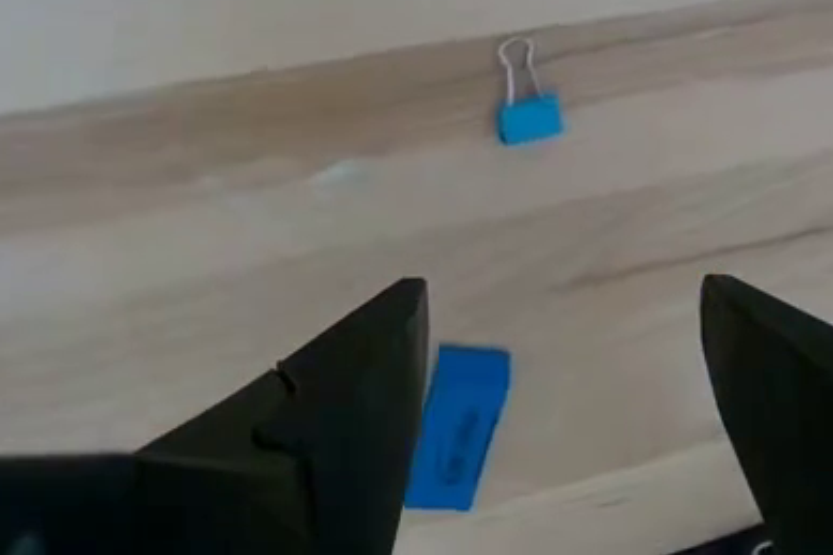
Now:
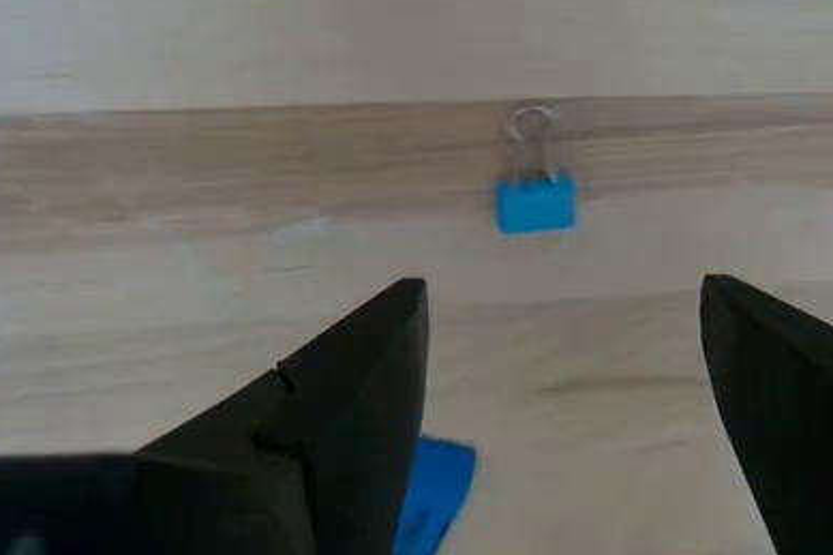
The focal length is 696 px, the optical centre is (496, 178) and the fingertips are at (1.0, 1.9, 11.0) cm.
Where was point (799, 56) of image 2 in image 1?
out of view
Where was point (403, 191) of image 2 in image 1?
[419, 123]
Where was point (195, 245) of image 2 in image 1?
[251, 196]
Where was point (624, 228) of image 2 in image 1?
[605, 130]
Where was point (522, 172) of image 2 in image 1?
[515, 92]
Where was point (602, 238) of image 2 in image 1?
[588, 142]
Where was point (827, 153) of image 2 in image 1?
[753, 49]
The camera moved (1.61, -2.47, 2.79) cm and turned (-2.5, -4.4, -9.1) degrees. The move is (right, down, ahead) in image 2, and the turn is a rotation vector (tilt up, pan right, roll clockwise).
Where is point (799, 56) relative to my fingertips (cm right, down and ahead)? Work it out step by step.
Same point in image 1: out of view, so can't triangulate
Depth by eye ≈ 14.0 cm
Right of the camera = (x - centre x) × depth / focal length = (799 - 496) × 14.0 / 696 = 6.1 cm
Down from the camera = (y - centre y) × depth / focal length = (56 - 178) × 14.0 / 696 = -2.5 cm
From the fingertips = (right, down, depth) - fingertips = (6.1, -2.5, 14.0) - (1.0, 1.9, 11.0) = (5.1, -4.4, 3.0) cm
Between the fingers? no
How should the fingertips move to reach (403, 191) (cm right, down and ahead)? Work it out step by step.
Same point in image 1: (419, 123)
Lens distortion: small
Without the rotation = (419, 123) rotated by (2.5, 4.4, 9.1) degrees = (484, 86)
Shift in y = 86 - 191 = -105 px
Pixels from centre = 86 - 178 = -92 px
Depth = (focal length × move down - pixels from centre × move ahead) / shift = (696 × (-2.47) - (-92) × 2.79) / (-105) = (-1719.12 - (-256.68)) / (-105) = -1462.44 / (-105) = 13.9 cm
Right of the camera = (x - centre x) × depth / focal length = (403 - 496) × 13.9 / 696 = -1.9 cm
Down from the camera = (y - centre y) × depth / focal length = (191 - 178) × 13.9 / 696 = 0.3 cm
From the fingertips = (right, down, depth) - fingertips = (-1.9, 0.3, 13.9) - (1.0, 1.9, 11.0) = (-2.9, -1.6, 2.9) cm
Between the fingers? no
